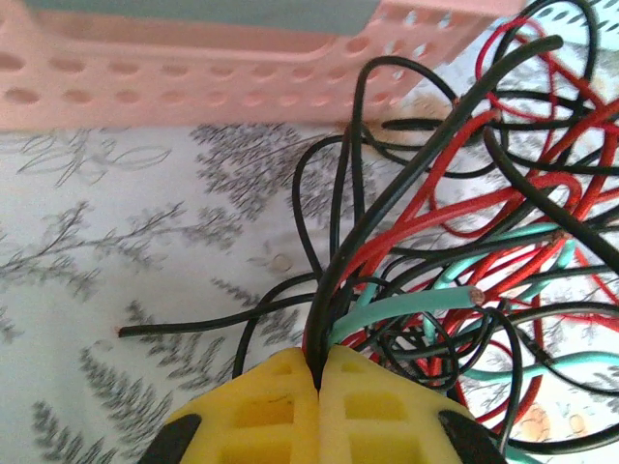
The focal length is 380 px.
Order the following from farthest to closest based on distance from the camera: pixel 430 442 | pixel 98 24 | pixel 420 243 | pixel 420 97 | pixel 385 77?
pixel 420 97, pixel 420 243, pixel 385 77, pixel 98 24, pixel 430 442

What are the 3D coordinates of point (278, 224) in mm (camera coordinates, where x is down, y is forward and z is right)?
(-3, 156, -14)

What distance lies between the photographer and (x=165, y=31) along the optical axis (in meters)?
0.102

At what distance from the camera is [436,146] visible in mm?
75

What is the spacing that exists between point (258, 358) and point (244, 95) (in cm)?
9.9

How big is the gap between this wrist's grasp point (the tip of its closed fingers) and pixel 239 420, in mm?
30

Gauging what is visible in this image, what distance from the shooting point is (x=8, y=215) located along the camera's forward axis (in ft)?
0.405

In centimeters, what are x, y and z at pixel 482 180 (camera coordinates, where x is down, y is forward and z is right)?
(-2.9, 20.7, 9.4)

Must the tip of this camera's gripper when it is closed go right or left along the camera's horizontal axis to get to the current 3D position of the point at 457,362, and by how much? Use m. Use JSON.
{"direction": "right", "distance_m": 0.050}

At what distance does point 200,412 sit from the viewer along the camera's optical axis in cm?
6.5

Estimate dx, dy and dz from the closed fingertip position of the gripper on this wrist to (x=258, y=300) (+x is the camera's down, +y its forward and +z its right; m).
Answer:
(-0.009, 0.050, -0.022)

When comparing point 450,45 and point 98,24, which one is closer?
point 98,24

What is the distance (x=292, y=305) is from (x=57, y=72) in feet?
0.354

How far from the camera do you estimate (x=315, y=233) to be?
16.1cm

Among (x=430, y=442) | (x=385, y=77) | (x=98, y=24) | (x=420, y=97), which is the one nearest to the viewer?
(x=430, y=442)

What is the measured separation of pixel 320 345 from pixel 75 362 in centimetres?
8.5

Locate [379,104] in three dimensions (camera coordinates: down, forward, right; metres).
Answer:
(-0.061, 0.179, 0.032)

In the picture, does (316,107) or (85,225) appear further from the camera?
(316,107)

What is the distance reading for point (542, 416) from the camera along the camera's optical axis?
0.171 meters

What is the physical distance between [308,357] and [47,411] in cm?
8.6

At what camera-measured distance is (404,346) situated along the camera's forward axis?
5.76 inches

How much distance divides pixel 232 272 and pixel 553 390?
0.529 ft

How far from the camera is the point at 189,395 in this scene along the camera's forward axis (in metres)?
0.125

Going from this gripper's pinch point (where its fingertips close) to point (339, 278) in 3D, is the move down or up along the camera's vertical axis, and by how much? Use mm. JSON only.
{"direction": "up", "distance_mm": 24}

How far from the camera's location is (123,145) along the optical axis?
14.4cm

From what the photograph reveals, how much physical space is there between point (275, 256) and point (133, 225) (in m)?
0.054
